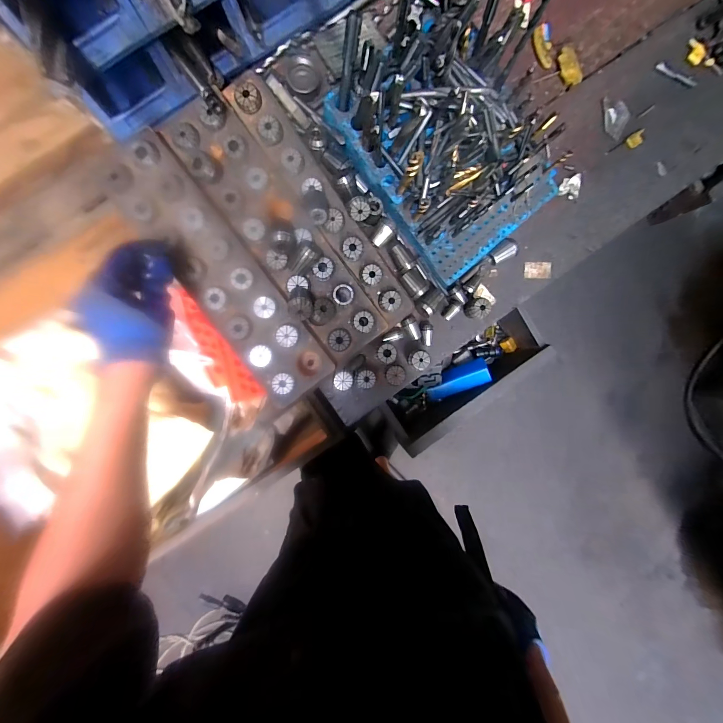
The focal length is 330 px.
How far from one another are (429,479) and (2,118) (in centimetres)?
144.5

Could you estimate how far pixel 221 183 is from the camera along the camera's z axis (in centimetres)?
41.3

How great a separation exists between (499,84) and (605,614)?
6.801 ft

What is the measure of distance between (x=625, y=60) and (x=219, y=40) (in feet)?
1.97

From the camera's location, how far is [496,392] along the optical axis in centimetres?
150.0

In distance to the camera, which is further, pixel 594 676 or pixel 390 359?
pixel 594 676

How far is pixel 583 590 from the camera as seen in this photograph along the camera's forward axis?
1518 millimetres

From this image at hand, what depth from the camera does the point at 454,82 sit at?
40.0 centimetres

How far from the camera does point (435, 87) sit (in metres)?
0.40

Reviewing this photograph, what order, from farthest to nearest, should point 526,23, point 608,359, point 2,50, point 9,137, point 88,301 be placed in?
point 608,359 > point 526,23 > point 9,137 > point 2,50 > point 88,301

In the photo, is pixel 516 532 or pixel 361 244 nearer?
pixel 361 244

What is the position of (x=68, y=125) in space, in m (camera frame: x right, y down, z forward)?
(-0.408, -0.328, 0.448)

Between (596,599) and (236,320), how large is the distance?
6.638ft

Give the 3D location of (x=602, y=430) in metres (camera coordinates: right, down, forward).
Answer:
(1.001, 0.287, 1.373)

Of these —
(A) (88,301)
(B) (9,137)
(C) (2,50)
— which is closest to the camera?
(A) (88,301)

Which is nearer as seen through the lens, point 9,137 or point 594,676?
point 9,137

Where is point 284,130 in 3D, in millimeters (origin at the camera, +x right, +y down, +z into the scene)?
(-103, -306, 430)

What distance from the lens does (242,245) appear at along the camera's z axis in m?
0.41

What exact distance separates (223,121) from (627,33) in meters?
0.63

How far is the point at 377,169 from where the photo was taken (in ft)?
1.48

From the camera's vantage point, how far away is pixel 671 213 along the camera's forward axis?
0.65 metres

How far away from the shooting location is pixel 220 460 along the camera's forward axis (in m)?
0.73

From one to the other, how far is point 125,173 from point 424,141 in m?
0.37
